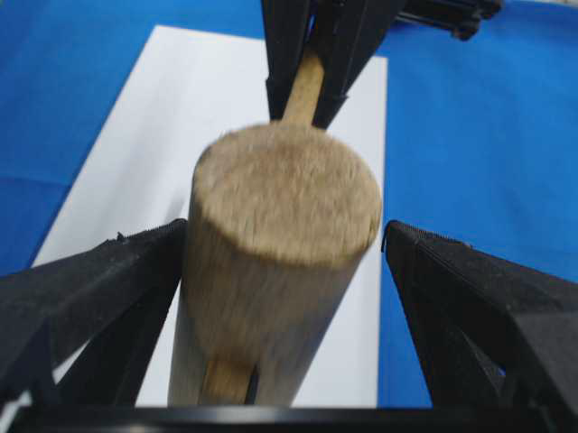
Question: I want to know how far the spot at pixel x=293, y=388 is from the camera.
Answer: 14.3 centimetres

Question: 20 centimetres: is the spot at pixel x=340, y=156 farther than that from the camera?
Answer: no

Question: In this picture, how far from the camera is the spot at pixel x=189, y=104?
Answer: 47.4 centimetres

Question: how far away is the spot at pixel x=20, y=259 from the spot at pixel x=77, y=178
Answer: 7.6 centimetres

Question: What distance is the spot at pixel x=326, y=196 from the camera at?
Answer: 11.3 centimetres

